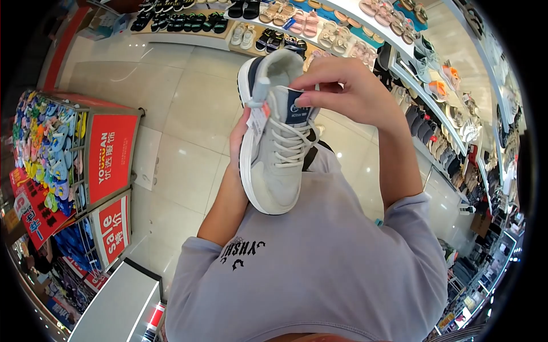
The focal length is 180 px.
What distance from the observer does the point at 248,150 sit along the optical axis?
26.5 cm

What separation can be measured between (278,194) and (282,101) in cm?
12.6

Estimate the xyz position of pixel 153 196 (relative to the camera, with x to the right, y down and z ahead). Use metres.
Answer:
(-1.103, 0.221, 1.480)

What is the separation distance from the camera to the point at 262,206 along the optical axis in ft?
0.854

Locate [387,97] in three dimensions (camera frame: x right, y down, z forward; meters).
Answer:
(0.134, -0.084, 0.142)

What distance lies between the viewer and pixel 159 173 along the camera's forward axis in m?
1.436

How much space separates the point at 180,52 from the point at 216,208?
163.3 centimetres

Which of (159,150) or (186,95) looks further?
(159,150)

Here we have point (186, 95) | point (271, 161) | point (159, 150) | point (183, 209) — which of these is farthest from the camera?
point (183, 209)

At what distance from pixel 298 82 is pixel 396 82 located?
1.442 metres

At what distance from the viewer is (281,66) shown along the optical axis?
0.257 m

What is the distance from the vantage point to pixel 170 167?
1442 millimetres

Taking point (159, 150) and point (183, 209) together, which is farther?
point (183, 209)

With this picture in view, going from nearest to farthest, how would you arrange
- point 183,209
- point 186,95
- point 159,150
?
1. point 186,95
2. point 159,150
3. point 183,209

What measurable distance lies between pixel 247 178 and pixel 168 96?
149.2 centimetres

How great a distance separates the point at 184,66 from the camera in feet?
4.014

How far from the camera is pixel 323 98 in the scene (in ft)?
0.549

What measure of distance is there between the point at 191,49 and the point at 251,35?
589 mm

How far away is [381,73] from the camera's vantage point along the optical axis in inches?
34.88

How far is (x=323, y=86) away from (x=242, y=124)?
0.438ft

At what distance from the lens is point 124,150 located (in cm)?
111.1

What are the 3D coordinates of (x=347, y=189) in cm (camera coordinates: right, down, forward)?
(18.1, 3.3, 34.8)
